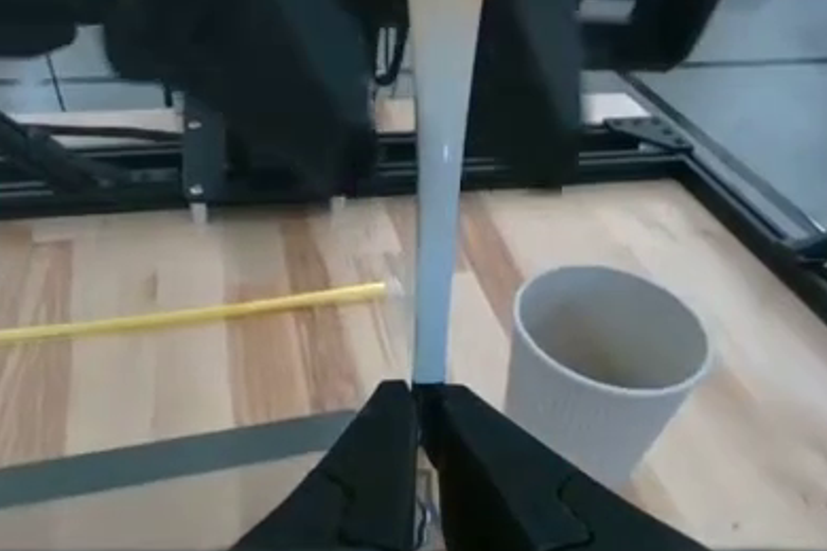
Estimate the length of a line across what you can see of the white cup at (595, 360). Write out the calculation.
Physical span ≈ 7.6 cm
Edges: (515, 302), (672, 415)
Apparent span = sqrt((672 - 515)^2 + (415 - 302)^2) = 193 px
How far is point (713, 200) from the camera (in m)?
0.55
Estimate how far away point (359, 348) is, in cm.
41.6
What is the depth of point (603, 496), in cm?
6.9
